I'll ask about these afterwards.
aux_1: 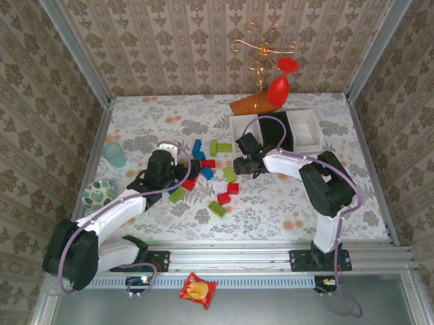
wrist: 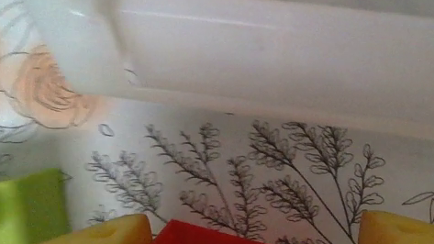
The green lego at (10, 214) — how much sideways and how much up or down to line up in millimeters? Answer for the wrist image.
left by 63 millimetres and up by 6 millimetres

